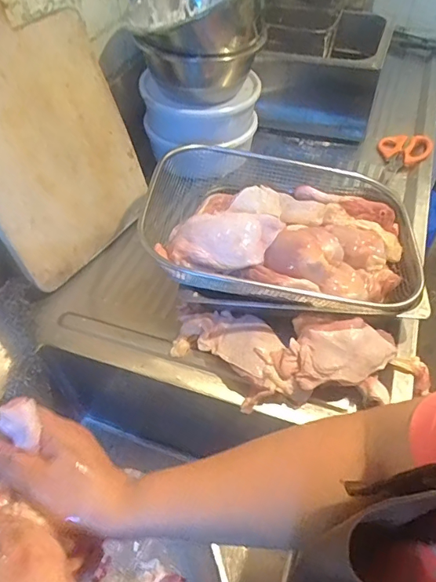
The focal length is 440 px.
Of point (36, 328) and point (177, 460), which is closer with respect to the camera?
point (36, 328)

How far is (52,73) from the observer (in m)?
0.563

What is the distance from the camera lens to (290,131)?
0.919 metres

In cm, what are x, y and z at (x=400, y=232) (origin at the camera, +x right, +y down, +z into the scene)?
(26.8, -8.6, 64.4)

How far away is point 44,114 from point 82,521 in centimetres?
48.6

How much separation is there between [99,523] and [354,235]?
467 millimetres

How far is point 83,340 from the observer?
23.17 inches

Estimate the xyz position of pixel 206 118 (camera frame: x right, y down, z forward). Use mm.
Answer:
(-19, -285, 727)

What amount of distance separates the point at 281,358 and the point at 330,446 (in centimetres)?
21.0

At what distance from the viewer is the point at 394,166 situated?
81.6 cm

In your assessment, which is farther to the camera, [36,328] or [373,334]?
[36,328]

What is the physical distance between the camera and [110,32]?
2.506 ft

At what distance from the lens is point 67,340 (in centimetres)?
58.8

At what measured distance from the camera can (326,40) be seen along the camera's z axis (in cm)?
84.2

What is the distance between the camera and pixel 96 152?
64.4 centimetres

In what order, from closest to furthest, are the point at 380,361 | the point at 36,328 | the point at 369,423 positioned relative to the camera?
the point at 369,423, the point at 380,361, the point at 36,328

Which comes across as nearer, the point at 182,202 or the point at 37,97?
the point at 37,97

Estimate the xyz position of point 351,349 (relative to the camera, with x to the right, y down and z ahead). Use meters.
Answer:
(0.153, 0.067, 0.502)

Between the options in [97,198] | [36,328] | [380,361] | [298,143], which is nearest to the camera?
[380,361]

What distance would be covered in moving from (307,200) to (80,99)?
0.358 metres

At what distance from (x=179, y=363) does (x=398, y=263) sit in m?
0.336

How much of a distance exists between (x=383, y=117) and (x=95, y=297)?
2.424 ft

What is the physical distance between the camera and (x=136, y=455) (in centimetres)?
69.7
